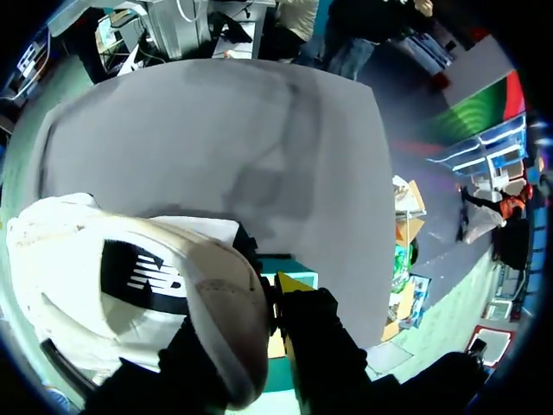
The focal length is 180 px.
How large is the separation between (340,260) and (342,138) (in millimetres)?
346

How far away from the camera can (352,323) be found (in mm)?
427

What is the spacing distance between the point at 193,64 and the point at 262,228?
1.904 feet

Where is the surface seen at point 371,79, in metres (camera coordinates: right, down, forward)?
(1.282, -1.618, 1.621)

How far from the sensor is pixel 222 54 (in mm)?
684

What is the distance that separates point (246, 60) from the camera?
466 millimetres

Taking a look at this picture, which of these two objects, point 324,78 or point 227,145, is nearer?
point 227,145

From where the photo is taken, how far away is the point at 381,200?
0.487 meters

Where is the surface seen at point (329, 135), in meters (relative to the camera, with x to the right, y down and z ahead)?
(0.170, -0.206, 0.478)

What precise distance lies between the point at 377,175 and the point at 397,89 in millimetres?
2503

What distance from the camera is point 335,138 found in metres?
0.480

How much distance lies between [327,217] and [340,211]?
0.043m

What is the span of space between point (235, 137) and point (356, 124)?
387 millimetres

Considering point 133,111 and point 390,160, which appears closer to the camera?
point 133,111

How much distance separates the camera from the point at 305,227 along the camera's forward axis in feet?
1.422

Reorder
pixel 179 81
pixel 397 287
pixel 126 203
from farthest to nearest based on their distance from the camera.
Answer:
pixel 397 287, pixel 179 81, pixel 126 203

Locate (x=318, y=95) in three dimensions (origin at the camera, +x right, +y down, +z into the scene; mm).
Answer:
(153, -356, 491)

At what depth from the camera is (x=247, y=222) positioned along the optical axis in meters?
0.412

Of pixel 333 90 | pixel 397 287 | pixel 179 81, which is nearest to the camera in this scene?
pixel 179 81

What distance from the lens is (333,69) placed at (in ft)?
3.630

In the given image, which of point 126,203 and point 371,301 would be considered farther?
point 371,301

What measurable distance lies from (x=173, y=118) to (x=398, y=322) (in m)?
1.890

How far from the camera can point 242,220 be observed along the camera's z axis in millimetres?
410
